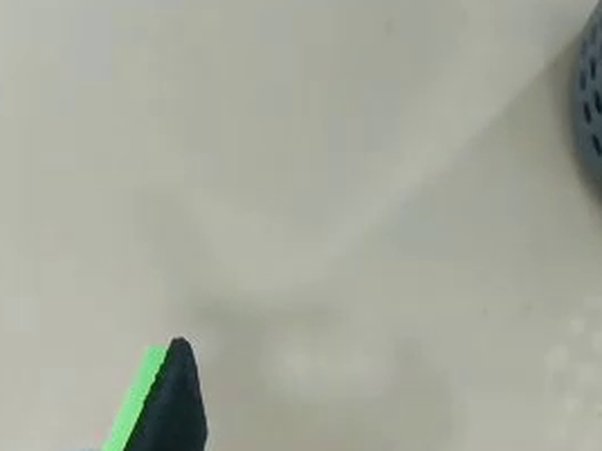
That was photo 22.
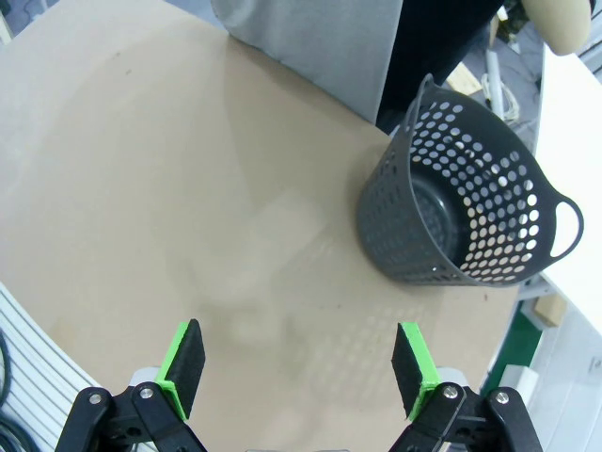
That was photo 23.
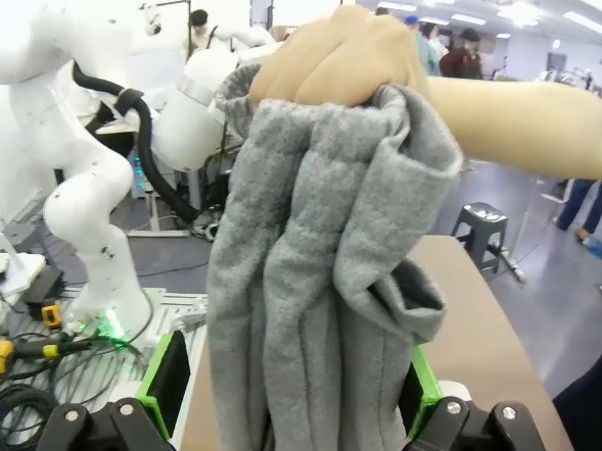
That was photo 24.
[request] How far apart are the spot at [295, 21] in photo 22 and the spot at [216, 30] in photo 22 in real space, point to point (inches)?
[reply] 1.9 inches
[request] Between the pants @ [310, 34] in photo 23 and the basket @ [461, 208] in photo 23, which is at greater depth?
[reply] the basket
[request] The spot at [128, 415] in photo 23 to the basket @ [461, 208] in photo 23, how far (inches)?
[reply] 21.7 inches
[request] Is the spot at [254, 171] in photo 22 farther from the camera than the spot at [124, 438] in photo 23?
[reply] yes
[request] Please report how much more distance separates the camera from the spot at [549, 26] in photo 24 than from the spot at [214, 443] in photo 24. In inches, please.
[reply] 160.1 inches
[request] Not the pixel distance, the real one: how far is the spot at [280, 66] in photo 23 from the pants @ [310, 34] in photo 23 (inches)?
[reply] 4.8 inches
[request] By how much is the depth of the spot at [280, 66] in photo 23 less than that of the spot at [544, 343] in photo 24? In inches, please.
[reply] 45.0 inches
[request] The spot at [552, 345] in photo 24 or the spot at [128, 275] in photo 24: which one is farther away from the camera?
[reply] the spot at [552, 345] in photo 24
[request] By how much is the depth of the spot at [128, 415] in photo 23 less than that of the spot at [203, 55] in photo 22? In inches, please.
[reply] 15.5 inches
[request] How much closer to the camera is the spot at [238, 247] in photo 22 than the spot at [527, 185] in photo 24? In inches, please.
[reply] 132.1 inches
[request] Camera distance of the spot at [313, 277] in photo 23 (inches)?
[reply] 18.6 inches
